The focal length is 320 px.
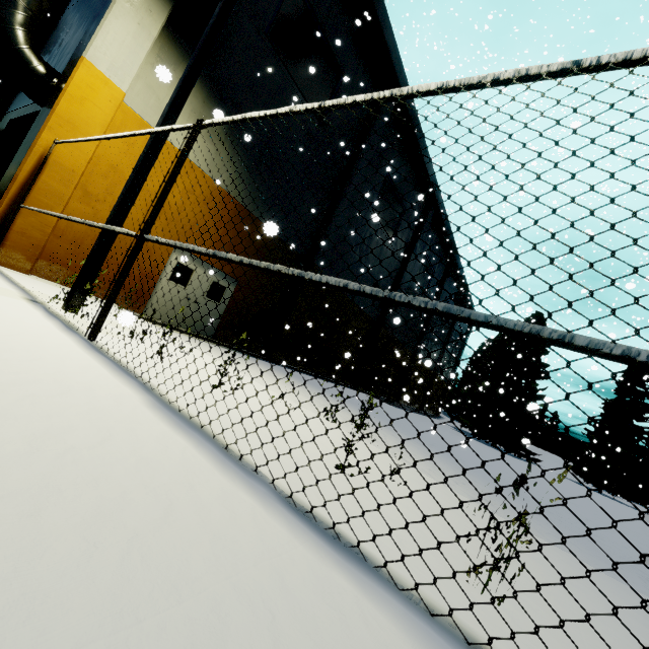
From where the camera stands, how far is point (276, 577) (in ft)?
4.15

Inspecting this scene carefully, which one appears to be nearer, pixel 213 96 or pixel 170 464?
pixel 170 464

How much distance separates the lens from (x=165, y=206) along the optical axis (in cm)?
994

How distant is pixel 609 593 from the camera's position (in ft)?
8.74

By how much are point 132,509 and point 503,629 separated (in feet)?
5.90

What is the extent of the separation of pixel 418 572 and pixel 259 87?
1383 centimetres

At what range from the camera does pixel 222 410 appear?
10.6 ft

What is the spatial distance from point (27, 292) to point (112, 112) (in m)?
5.39

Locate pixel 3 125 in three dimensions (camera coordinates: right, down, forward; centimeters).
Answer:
(-1231, -764, 1245)

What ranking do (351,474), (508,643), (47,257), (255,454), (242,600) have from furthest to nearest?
(47,257), (351,474), (255,454), (508,643), (242,600)

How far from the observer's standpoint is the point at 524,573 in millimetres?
2336

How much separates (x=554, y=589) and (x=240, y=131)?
13158mm

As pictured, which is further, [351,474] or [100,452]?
[351,474]

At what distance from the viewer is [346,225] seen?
57.7ft

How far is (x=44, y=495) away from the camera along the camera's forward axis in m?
1.18

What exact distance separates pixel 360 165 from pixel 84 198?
12237 millimetres

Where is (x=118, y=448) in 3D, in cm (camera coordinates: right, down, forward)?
(-108, 65, 169)

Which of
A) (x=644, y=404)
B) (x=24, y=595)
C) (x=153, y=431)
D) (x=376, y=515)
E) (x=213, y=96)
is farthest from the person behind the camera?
(x=644, y=404)

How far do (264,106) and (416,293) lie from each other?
67.1 feet

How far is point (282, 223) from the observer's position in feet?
45.6

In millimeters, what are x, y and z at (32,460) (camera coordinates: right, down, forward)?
(-1192, 558, 1327)

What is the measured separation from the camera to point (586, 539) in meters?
5.25

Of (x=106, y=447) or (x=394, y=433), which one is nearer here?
(x=106, y=447)
